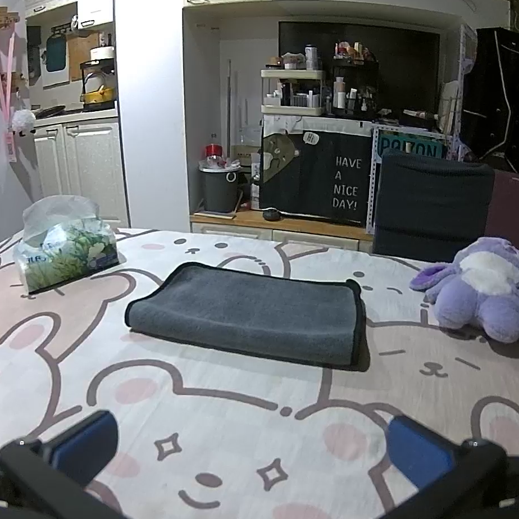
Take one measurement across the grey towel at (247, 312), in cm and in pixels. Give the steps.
Physical size: about 29.8 cm
Endpoints: (137, 300), (364, 326)
Size in the image = sqrt((364 - 137)^2 + (326 - 300)^2) = 228 px
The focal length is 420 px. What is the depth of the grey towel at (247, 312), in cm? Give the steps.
Distance = focal length * physical size / size in the image = 420 * 29.8 / 228 = 54.9 cm
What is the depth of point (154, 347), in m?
0.507
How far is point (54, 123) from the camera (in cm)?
230.0
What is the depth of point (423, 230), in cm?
125.6
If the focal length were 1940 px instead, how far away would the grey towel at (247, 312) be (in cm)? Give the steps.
Distance = focal length * physical size / size in the image = 1940 * 29.8 / 228 = 253.6 cm
